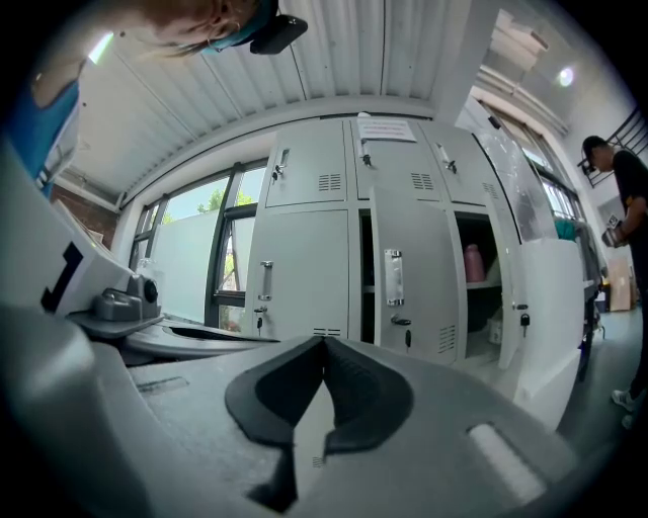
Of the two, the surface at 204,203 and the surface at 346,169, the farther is the surface at 204,203.
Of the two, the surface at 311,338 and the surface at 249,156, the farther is the surface at 249,156.
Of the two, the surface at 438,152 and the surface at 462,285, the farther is the surface at 438,152.
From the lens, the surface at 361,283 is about 372 mm away.
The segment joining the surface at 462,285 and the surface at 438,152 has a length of 481 mm.
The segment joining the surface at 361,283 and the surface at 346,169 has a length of 364 mm.
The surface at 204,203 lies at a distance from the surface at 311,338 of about 2363 mm.
